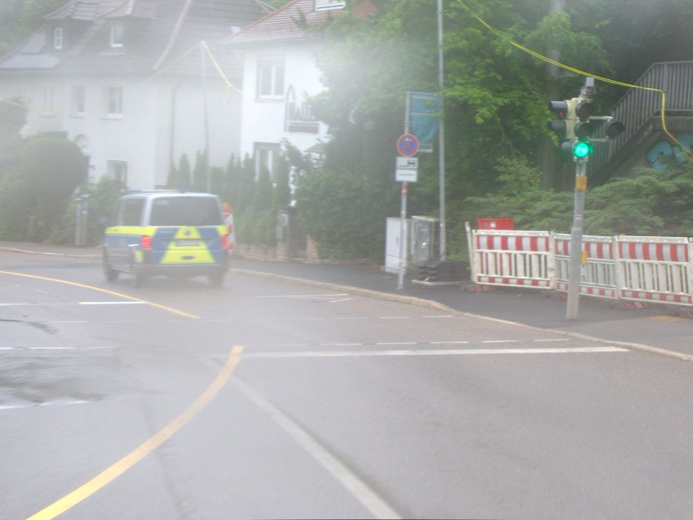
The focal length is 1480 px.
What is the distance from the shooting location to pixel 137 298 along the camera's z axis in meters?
27.0

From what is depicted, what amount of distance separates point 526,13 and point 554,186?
3.55 meters

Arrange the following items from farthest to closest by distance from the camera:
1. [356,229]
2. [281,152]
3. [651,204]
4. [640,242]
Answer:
[281,152], [356,229], [651,204], [640,242]

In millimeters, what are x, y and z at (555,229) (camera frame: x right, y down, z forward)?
(3768, -551, 26631)

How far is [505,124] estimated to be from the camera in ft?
99.2

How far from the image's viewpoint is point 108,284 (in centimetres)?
3135

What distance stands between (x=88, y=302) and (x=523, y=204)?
819 centimetres

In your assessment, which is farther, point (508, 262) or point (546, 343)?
point (508, 262)

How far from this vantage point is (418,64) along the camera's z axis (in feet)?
94.6

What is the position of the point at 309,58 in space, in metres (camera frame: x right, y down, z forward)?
(-1.10, -6.04, 44.73)

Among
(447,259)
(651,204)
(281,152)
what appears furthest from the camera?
(281,152)

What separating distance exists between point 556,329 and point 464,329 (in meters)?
1.28

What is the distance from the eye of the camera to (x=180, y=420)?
1140cm

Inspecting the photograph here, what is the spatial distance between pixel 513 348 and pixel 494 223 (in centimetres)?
981

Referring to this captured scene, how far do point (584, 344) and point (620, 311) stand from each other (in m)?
4.16

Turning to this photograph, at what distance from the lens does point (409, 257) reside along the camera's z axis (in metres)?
32.6

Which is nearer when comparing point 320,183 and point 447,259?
point 447,259

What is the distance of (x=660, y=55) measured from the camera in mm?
31535

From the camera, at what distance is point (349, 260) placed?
36776 mm

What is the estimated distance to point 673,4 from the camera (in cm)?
2959

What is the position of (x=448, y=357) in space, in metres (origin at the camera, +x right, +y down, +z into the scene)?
(1.15, 1.08, 16.60)

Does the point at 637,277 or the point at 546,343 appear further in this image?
the point at 637,277

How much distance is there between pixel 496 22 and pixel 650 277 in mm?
8251
